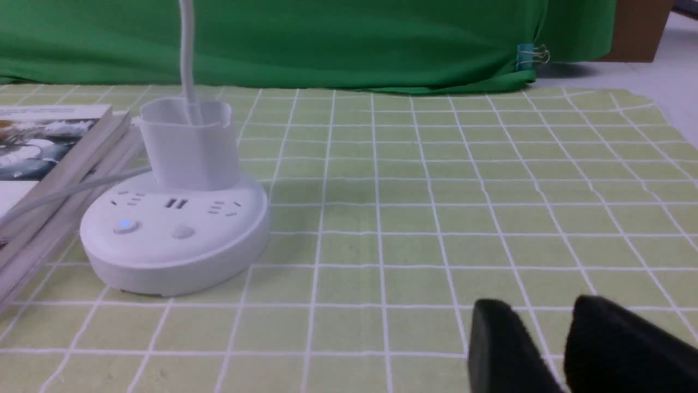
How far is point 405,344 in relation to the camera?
0.305m

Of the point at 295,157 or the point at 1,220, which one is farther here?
the point at 295,157

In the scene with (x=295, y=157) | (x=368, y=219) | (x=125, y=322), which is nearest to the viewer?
(x=125, y=322)

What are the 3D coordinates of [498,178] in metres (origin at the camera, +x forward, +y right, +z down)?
(0.465, 0.141, -0.022)

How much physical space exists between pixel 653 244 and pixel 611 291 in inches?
3.08

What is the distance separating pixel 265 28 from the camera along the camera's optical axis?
1.921 ft

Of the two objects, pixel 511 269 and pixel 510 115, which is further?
pixel 510 115

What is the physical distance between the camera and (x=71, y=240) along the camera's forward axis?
37.8 cm

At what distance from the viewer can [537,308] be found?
33.2 centimetres

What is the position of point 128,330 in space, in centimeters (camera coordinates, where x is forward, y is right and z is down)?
(30.7, -13.6, 7.9)

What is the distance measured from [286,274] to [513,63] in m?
0.420

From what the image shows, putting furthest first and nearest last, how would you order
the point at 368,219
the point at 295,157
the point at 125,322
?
the point at 295,157 > the point at 368,219 > the point at 125,322

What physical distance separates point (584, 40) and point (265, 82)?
395 mm

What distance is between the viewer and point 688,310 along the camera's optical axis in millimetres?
334

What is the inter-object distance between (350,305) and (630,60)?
620mm

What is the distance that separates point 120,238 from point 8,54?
44.6 centimetres

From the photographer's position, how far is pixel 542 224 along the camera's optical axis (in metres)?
0.409

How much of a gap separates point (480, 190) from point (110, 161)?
34.0cm

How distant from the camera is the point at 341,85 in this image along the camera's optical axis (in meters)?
0.620

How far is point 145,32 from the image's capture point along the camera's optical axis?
2.000 feet

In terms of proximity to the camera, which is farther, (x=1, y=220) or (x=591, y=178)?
(x=591, y=178)

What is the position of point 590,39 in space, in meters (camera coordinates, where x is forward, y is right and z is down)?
(0.603, 0.294, -0.198)

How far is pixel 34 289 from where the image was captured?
33.2 centimetres
